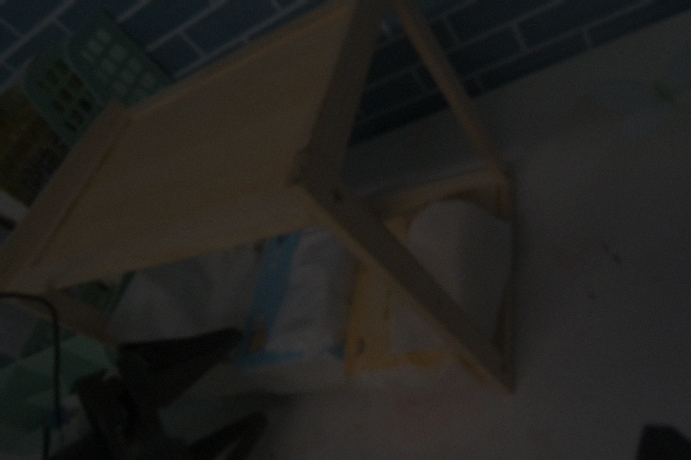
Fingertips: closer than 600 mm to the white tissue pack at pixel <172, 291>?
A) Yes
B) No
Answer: A)
